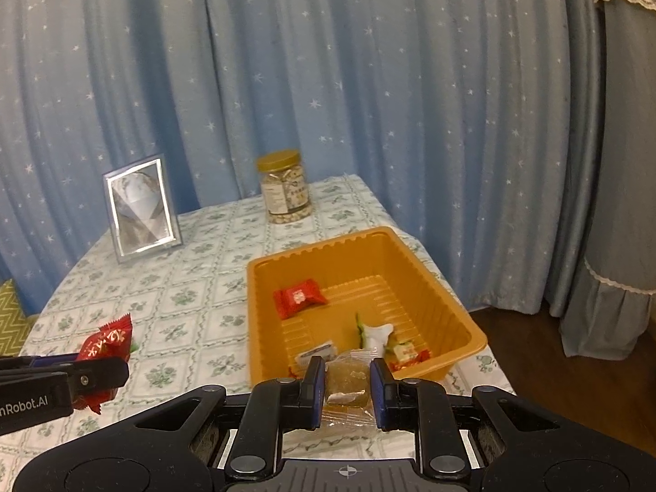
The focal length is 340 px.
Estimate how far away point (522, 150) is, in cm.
104.5
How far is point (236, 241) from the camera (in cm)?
68.3
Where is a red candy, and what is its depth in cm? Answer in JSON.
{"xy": [291, 300], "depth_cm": 46.1}
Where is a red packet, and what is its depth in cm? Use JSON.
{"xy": [114, 338], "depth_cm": 16.8}
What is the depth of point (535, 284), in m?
1.31
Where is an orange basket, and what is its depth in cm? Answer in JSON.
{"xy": [369, 274], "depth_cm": 51.0}
